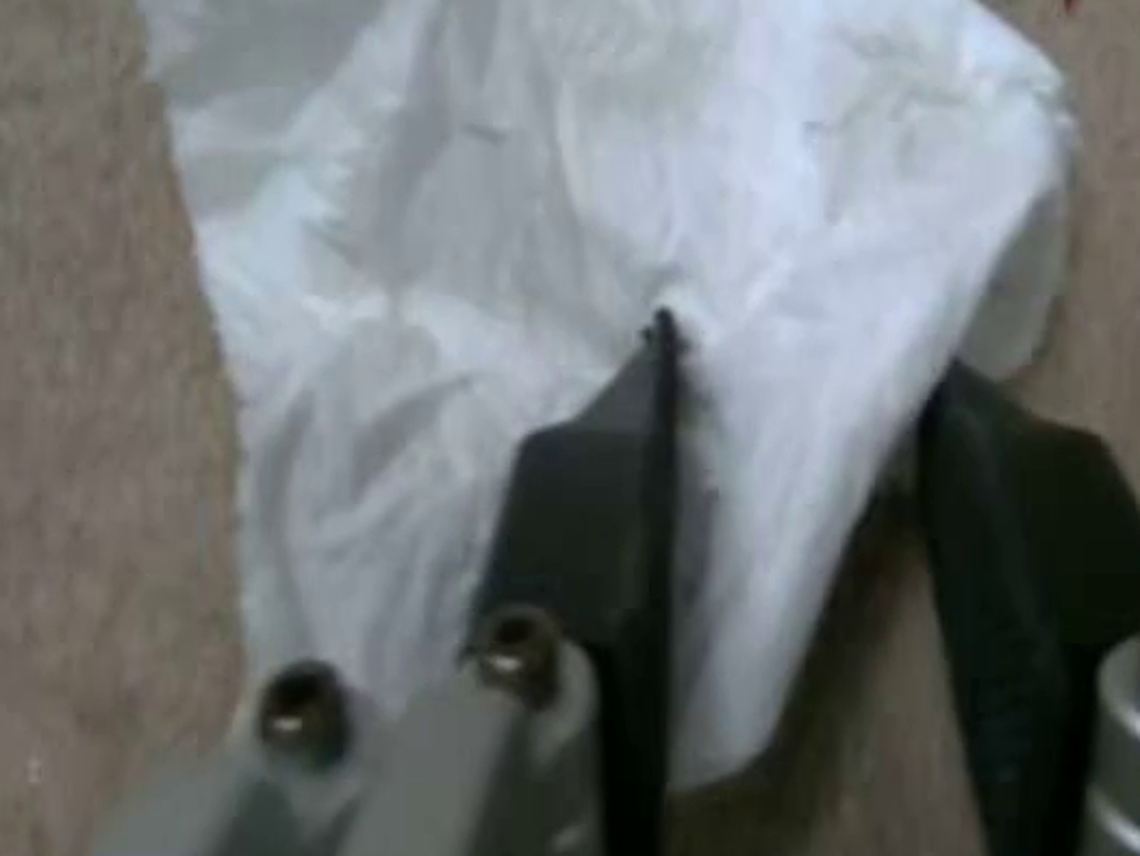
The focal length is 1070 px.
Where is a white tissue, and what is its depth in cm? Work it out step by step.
Position in the image: (563, 20)
Opposite edges: (199, 262), (1067, 115)
Size in the image = sqrt((1067 - 199)^2 + (262 - 115)^2) = 880 px
Actual size: about 10.8 cm
Distance from the camera = focal length * actual size / size in the image = 1070 * 10.8 / 880 = 13.1 cm
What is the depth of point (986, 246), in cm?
12.5
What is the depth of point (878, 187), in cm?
13.1
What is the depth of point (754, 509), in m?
0.118
